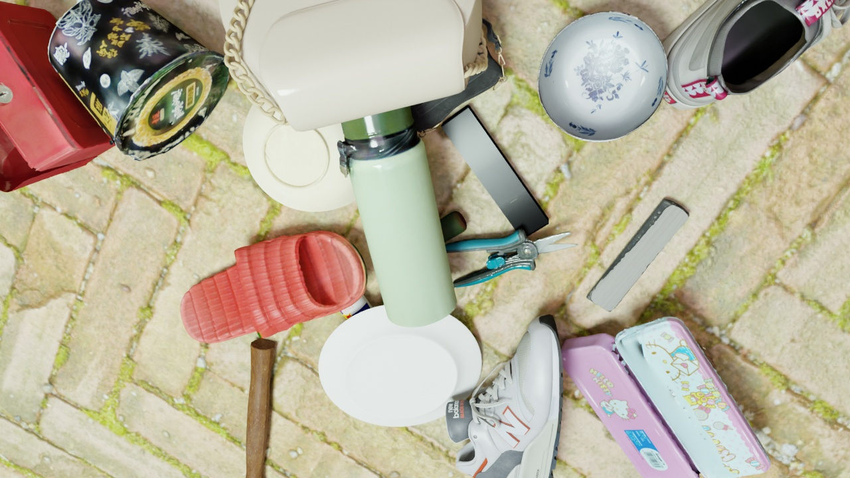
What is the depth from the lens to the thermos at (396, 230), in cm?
58.9
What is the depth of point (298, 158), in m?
0.580
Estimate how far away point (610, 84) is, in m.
0.543
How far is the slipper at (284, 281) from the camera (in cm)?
67.2
